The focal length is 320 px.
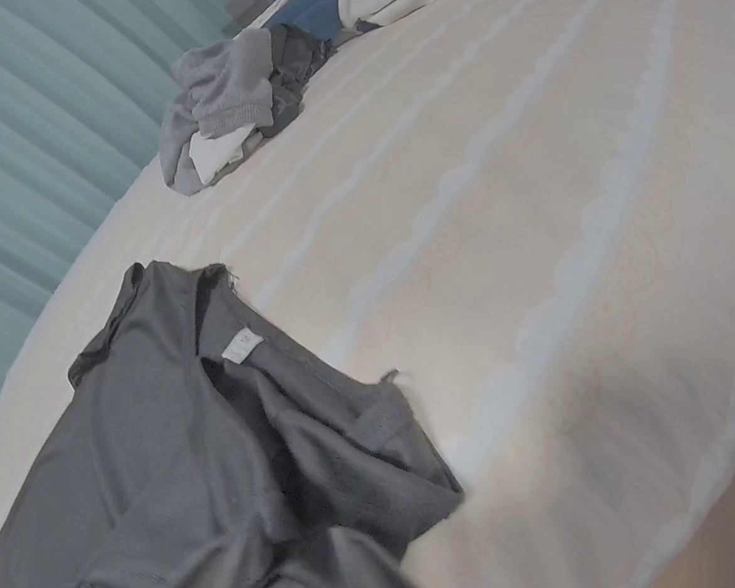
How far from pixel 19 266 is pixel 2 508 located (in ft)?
4.665

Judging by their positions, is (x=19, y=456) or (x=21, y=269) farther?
(x=21, y=269)

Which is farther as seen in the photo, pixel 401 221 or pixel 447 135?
pixel 447 135

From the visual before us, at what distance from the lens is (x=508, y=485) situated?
9.1 cm

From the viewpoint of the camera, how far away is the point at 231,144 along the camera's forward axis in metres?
0.355

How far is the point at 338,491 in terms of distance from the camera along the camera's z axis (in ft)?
0.358

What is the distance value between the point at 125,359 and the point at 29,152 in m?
1.563

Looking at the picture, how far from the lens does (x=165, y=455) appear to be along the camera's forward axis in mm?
152

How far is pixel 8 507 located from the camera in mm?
227

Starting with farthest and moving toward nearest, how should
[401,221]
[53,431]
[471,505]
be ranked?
[53,431] > [401,221] > [471,505]

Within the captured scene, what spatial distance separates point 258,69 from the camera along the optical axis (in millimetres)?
368

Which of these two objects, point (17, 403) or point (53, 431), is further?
point (17, 403)

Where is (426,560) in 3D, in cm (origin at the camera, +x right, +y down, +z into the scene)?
(2.4, 8.3, 8.6)

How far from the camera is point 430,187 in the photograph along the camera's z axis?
0.188 m

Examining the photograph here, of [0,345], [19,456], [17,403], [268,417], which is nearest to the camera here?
[268,417]

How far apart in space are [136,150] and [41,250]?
2.220ft

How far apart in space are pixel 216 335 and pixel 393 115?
8.59 inches

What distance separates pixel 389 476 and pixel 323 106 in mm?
374

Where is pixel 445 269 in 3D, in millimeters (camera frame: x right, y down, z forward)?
(35, -11, 150)

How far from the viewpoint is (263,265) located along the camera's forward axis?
0.732 feet

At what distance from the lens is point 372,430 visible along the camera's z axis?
116mm

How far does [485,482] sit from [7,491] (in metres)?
0.692

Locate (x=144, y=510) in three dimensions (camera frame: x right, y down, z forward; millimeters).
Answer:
(-129, 127, 135)
